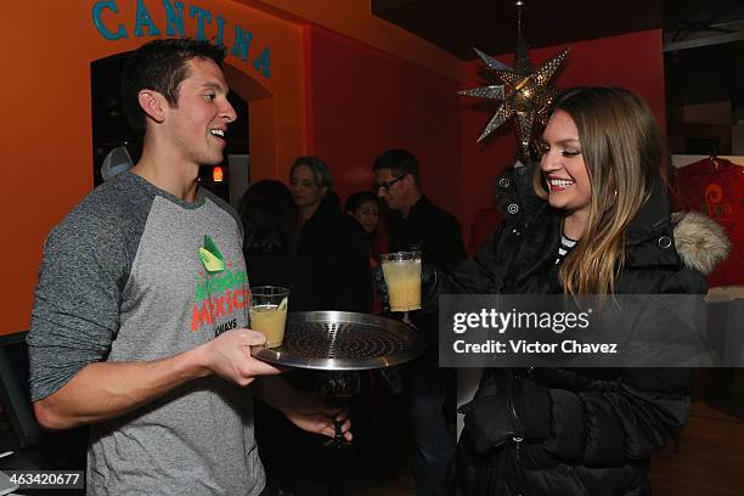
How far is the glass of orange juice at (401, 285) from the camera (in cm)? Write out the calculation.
Edge pixels: (401, 251), (401, 312)
Physical span: about 18.3 cm
Apparent span = 312 - 251 = 61 px
Focal length: about 600 px
Distance from the camera = focal length * physical span / apparent span = 600 * 18.3 / 61 = 180.0 cm
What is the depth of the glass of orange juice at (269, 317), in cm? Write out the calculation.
Edge pixels: (272, 286), (267, 348)
Physical span: about 14.2 cm
Apparent span = sqrt((272 - 267)^2 + (348 - 286)^2) = 62 px
Distance from the camera = focal length * physical span / apparent span = 600 * 14.2 / 62 = 137.4 cm
